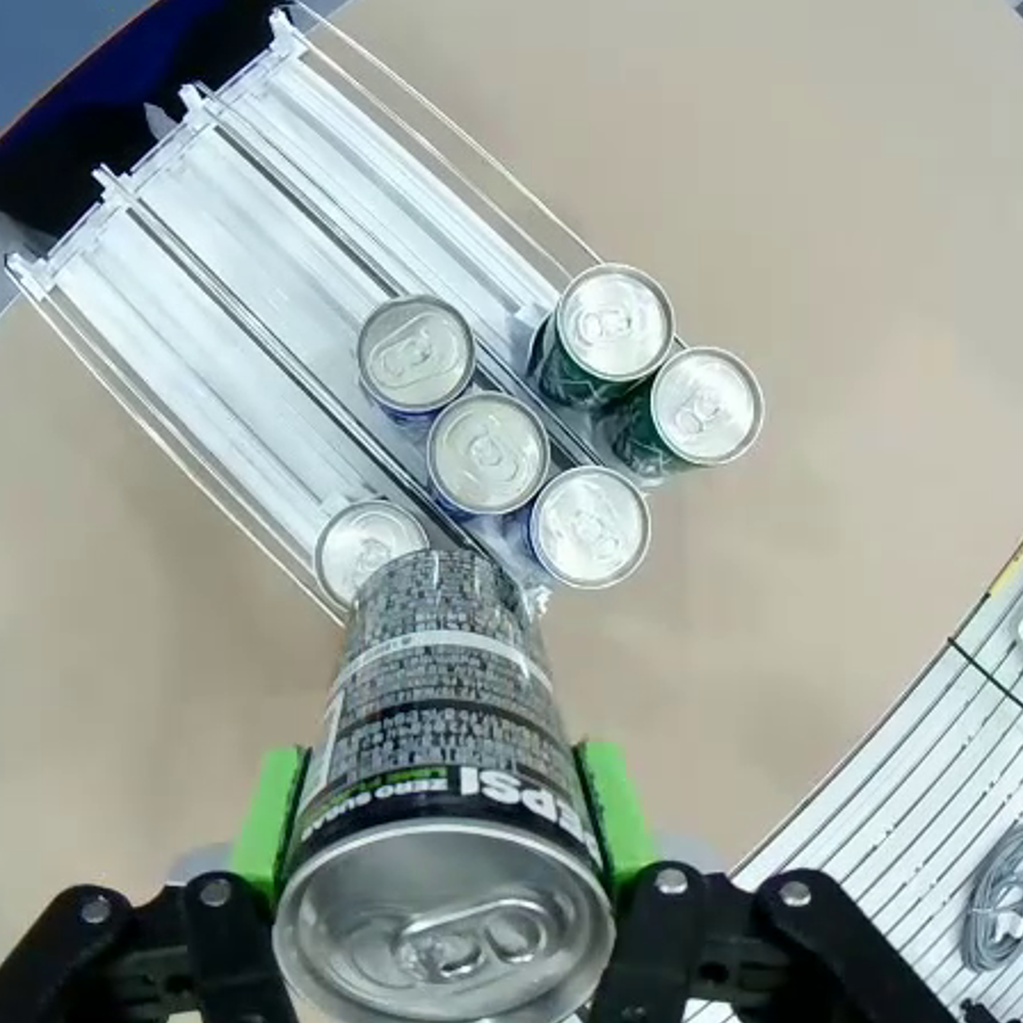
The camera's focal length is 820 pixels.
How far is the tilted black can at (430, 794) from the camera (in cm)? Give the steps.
Real span ≈ 4.3 cm
Edges: (302, 794), (585, 794)
Span in the image = 585 − 302 = 283 px
Distance from the camera = focal length × real span / span in the image = 820 × 4.3 / 283 = 12.5 cm
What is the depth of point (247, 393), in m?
0.479
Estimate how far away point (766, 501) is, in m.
0.485
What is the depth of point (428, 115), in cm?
48.0
